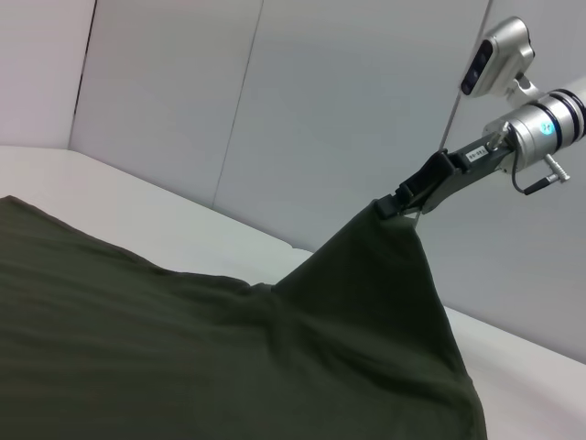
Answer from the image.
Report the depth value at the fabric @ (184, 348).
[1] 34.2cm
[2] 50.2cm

[2] 50.2cm

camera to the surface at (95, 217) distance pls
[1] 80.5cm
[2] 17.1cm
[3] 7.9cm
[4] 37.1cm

[1] 80.5cm

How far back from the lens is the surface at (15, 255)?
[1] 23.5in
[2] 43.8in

[1] 23.5in

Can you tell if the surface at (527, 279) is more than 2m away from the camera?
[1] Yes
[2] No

[2] No

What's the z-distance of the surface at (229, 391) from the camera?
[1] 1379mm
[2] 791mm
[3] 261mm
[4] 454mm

[4] 454mm

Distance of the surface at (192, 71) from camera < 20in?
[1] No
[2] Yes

[1] No

